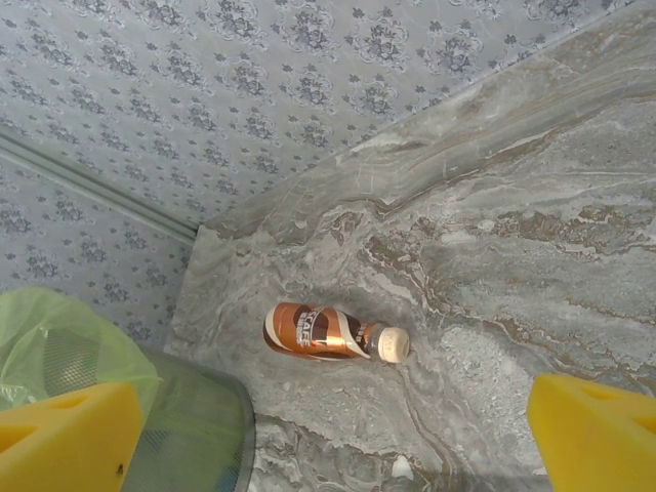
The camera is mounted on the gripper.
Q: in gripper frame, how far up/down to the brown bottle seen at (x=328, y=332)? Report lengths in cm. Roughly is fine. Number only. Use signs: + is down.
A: 18
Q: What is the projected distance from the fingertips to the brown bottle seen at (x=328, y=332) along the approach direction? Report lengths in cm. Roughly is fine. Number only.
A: 26
